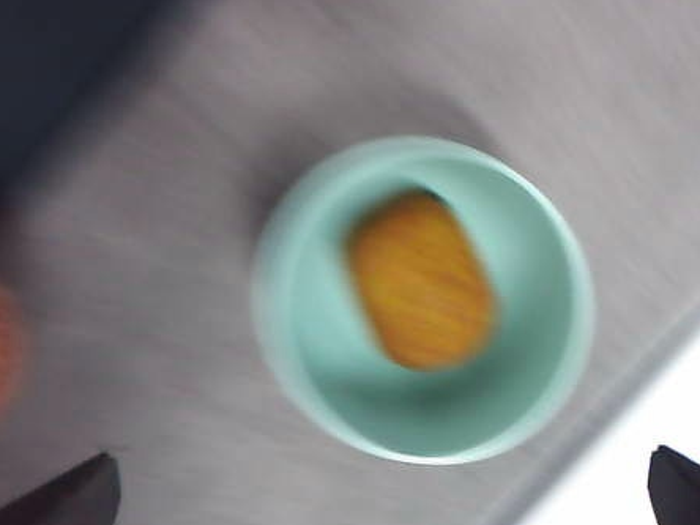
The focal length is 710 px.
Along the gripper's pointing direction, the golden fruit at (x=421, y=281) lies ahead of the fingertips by 0.16 meters.
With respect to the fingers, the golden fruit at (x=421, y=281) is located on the right.
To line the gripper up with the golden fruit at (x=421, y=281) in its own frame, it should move 0.01 meters right and 0.02 meters down.
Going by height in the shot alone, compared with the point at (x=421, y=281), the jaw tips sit lower.
